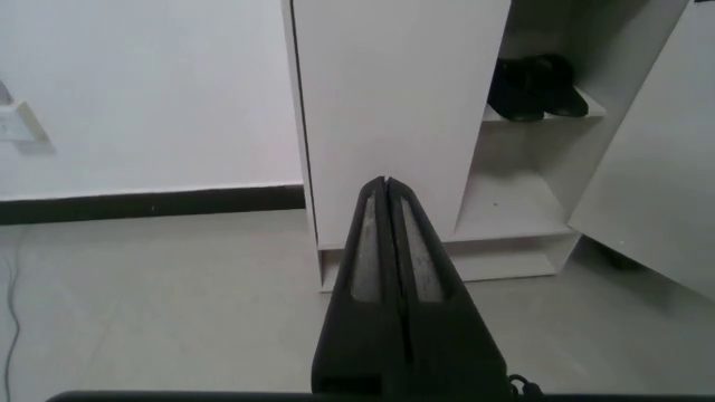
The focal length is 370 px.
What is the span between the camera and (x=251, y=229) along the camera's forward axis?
3.098ft

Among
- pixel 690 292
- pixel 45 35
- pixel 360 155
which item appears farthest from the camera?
pixel 690 292

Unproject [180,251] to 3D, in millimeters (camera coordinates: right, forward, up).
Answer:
(-433, 898, -113)

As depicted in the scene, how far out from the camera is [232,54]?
0.738 meters

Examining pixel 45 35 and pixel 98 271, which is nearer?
pixel 45 35

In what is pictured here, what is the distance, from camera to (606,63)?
644 mm

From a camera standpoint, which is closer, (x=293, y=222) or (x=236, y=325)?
(x=236, y=325)

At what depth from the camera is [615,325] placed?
2.564ft

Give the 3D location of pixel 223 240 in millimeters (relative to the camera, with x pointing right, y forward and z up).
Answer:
(-334, 921, -87)

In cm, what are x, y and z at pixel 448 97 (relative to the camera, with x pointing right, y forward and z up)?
(12.9, 52.0, 15.3)

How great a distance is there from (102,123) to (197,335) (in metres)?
0.512

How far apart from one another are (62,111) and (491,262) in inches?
39.71

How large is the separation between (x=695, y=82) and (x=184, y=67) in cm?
86.3

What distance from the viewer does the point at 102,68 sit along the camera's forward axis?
0.736 m

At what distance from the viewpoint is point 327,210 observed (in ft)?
2.065

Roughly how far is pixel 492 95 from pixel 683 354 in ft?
2.149

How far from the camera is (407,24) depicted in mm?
446

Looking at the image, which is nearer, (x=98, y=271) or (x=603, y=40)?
(x=603, y=40)

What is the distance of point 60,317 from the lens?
2.557 ft

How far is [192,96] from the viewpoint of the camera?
2.583ft

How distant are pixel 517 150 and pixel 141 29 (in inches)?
34.47

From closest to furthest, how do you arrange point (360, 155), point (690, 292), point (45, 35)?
point (360, 155) → point (45, 35) → point (690, 292)

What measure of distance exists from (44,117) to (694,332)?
4.802 ft
